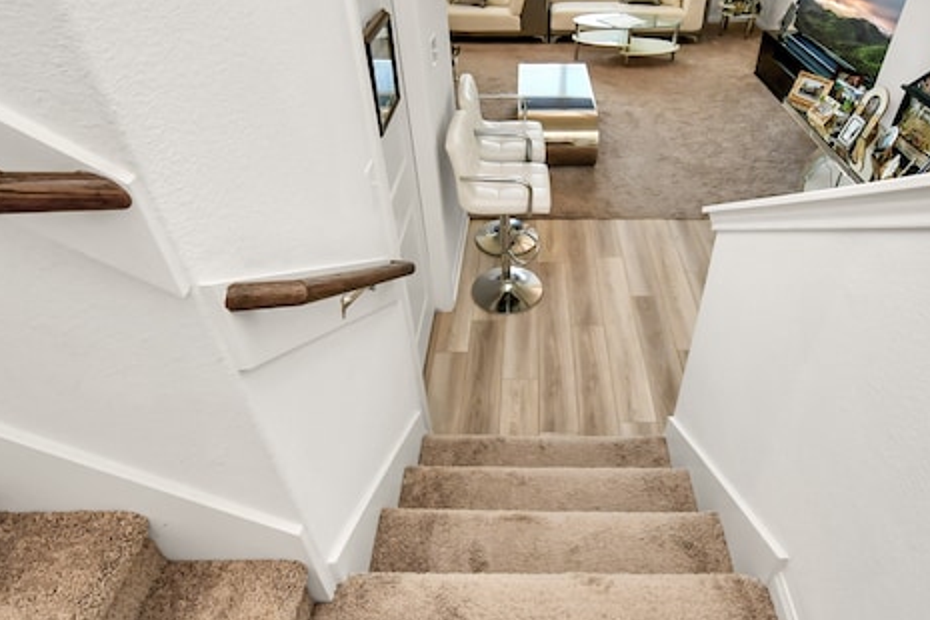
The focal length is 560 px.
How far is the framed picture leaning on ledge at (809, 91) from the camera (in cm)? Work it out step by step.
Edge pixels: (818, 74), (799, 111)
True span ≈ 29.8 cm
Span in the image = √((818 − 799)² + (111 − 74)²) = 42 px
Depth = focal length × true span / span in the image = 560 × 29.8 / 42 = 397.3 cm
